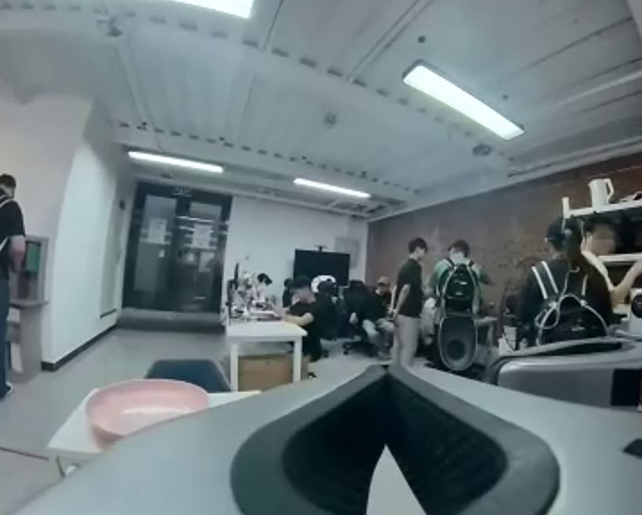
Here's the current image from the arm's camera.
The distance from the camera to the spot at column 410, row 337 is 2.93m.
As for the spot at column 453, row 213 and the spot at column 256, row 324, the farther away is the spot at column 453, row 213.
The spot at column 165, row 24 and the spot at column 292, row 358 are 2.87m apart.
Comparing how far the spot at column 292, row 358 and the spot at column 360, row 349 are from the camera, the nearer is the spot at column 292, row 358.
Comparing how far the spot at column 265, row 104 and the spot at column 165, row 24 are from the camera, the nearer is the spot at column 165, row 24.
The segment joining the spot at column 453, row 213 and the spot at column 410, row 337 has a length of 2.16m.
